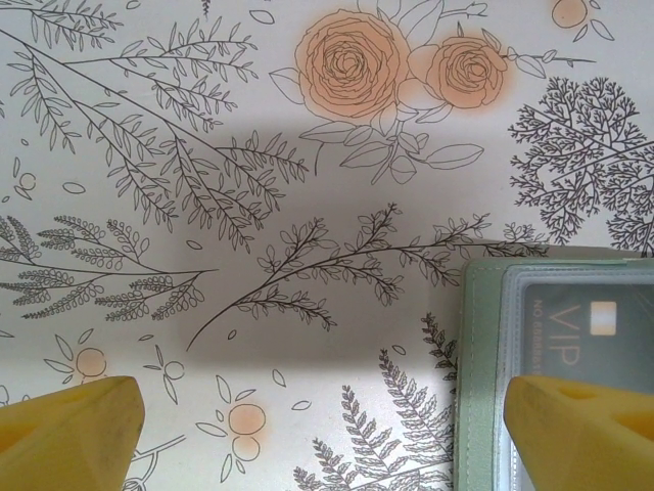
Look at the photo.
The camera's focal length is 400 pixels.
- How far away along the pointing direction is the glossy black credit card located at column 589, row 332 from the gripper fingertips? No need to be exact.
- The glossy black credit card located at column 589, row 332: 4 cm.
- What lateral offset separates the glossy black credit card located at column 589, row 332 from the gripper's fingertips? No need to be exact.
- Estimate: 8 cm to the right.
